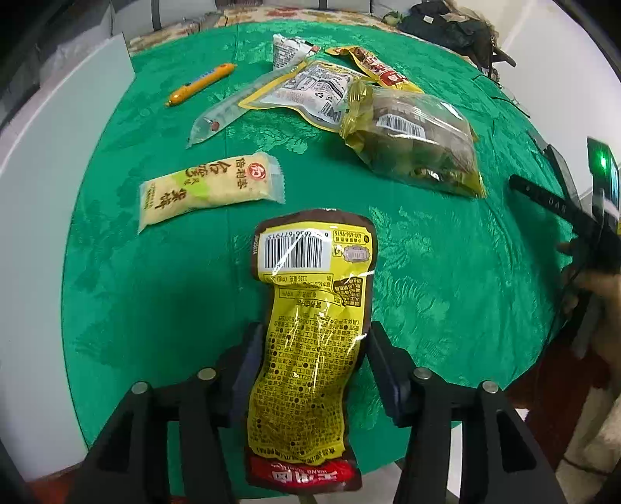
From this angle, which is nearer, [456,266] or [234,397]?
[234,397]

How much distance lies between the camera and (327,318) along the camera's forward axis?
97 mm

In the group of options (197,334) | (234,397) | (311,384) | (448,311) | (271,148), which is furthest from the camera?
(271,148)

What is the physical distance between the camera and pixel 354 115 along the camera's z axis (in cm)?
14.4

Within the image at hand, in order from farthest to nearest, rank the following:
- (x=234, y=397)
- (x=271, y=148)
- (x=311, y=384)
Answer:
(x=271, y=148) → (x=311, y=384) → (x=234, y=397)

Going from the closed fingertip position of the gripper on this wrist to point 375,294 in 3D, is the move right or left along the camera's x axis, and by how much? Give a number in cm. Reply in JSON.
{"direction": "right", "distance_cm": 3.8}

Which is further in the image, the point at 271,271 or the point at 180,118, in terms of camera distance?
the point at 180,118

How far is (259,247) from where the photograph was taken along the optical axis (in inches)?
3.99

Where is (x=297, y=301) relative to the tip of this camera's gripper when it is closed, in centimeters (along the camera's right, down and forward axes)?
(-0.6, -2.0, -3.2)

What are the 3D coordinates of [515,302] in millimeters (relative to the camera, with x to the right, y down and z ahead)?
(179, 32, 154)

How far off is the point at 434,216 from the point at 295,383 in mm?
154

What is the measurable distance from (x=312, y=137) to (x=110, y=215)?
179 millimetres

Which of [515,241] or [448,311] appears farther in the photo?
[515,241]

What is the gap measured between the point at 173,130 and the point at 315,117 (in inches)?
5.21

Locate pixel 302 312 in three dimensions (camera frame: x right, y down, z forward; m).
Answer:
(-0.005, 0.019, 0.098)

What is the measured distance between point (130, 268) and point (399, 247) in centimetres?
18.3

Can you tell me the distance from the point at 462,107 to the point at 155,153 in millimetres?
403

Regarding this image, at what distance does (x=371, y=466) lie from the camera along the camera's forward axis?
106mm

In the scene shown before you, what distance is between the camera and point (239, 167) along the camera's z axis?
14.2 centimetres

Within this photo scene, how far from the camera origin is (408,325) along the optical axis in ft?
0.452

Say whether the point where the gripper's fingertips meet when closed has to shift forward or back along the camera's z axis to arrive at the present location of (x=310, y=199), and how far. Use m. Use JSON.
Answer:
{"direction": "forward", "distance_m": 0.027}

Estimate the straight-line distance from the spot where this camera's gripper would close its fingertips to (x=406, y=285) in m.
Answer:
0.065

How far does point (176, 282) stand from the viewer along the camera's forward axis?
0.129 metres

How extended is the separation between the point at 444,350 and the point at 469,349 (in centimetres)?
2.5

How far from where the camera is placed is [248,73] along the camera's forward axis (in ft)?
0.693

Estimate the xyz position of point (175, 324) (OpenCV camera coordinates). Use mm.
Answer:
(-81, 34, 121)

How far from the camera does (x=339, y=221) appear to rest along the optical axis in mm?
98
